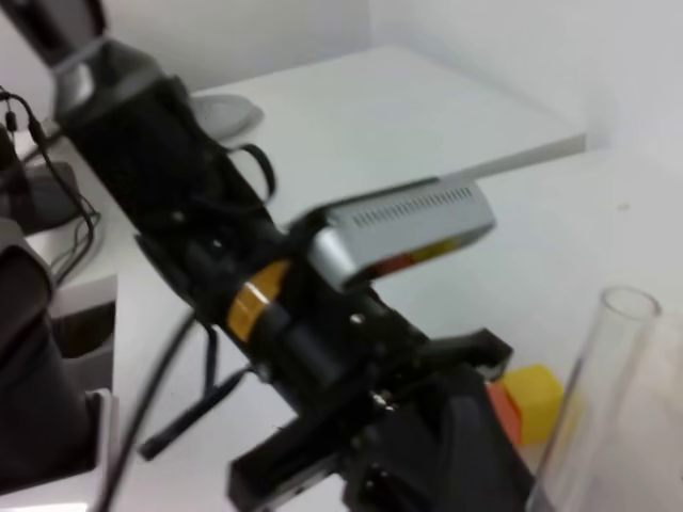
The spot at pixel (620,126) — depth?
81.4 cm
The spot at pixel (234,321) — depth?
30.0 cm
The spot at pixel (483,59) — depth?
111.8 cm
